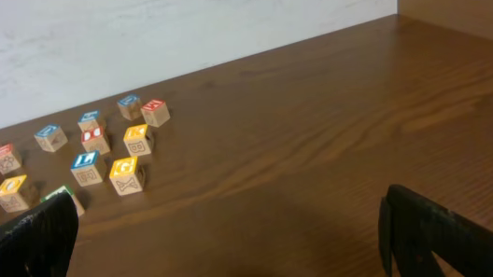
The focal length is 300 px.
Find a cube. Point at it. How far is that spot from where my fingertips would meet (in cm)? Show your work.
Where the fingertips would meet: at (222, 219), depth ≈ 9.5 cm
Cube: at (88, 168), depth ≈ 37.0 cm
Forward = object depth - fingertip depth = 37.0 - 9.5 = 27.5 cm
Right of the fingertips ≈ -16.5 cm
Down from the fingertips ≈ 3.9 cm
Distance = sqrt(forward^2 + right^2 + down^2) = sqrt(27.5^2 + (-16.5)^2 + 3.9^2) = 32.3 cm
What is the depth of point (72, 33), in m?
0.54
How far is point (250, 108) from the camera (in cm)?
46.5
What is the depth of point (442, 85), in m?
0.41
